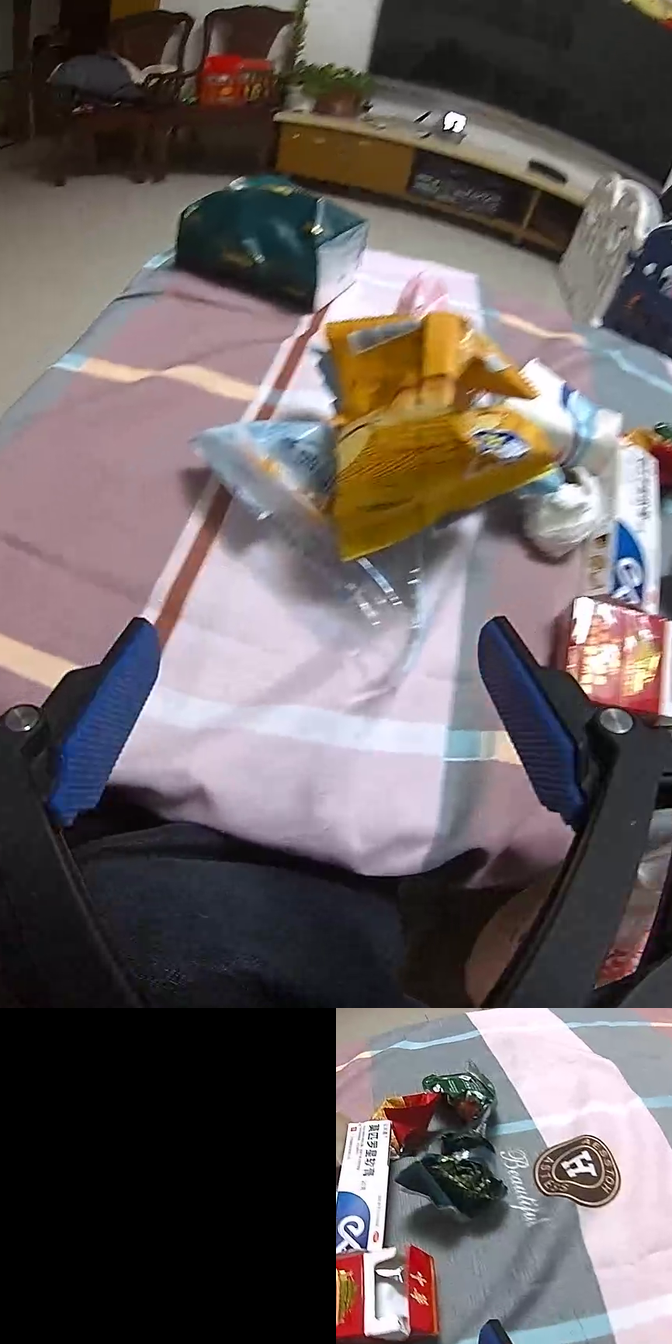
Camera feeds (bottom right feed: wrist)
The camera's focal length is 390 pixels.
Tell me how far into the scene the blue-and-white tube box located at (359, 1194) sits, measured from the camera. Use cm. about 28.2 centimetres
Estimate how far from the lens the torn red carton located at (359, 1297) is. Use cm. about 21.4 centimetres
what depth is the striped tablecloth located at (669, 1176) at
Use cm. about 33.1 centimetres
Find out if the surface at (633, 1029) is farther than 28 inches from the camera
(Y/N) N
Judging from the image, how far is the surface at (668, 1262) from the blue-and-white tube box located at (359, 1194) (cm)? about 24.4 centimetres
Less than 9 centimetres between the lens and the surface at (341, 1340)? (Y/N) N
